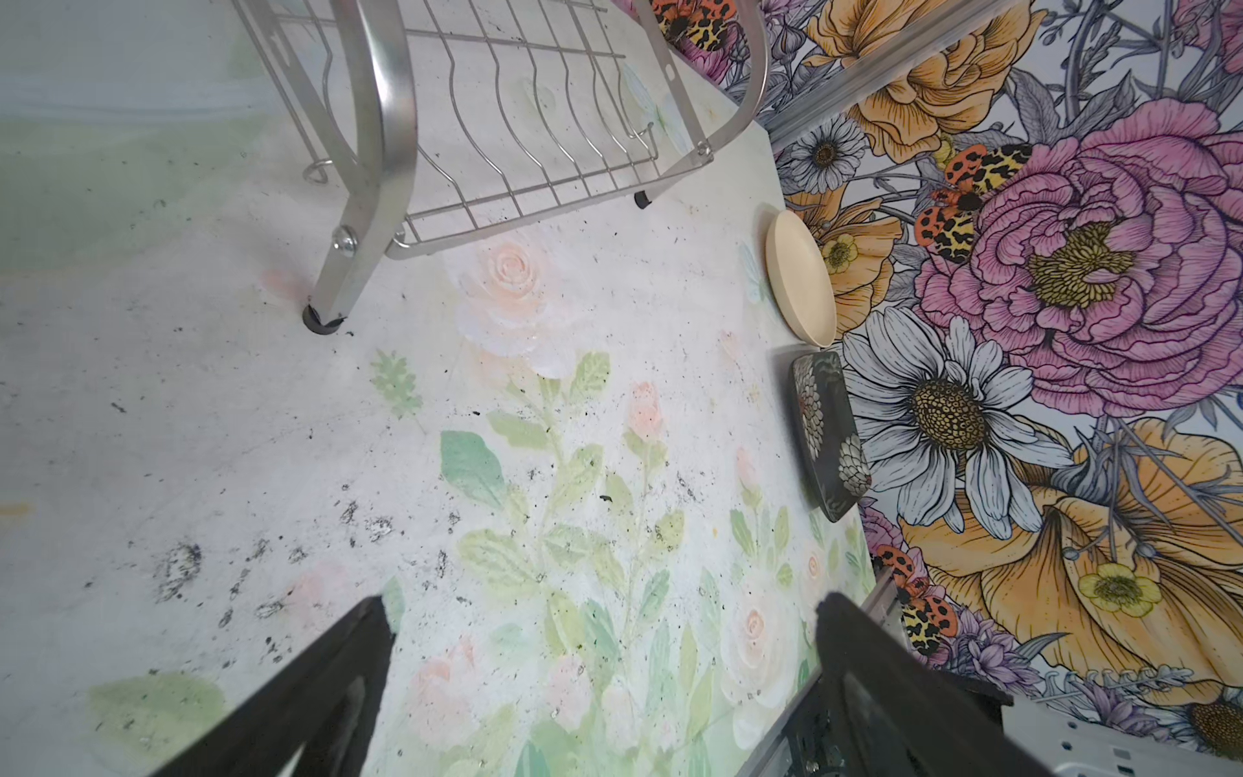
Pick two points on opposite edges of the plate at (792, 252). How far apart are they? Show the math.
Real size ~ 19.0 cm
Edge pixels: (780, 214), (820, 346)
Size in pixels = sqrt((820 - 780)**2 + (346 - 214)**2) = 138 px
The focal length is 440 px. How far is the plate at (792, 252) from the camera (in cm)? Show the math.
Distance = focal length * real size / size in pixels = 440 * 19.0 / 138 = 60.6 cm
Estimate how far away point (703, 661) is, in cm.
35.0
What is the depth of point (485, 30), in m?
0.334
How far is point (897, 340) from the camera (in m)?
0.694
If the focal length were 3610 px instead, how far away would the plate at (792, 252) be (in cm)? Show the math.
Distance = focal length * real size / size in pixels = 3610 * 19.0 / 138 = 497.0 cm
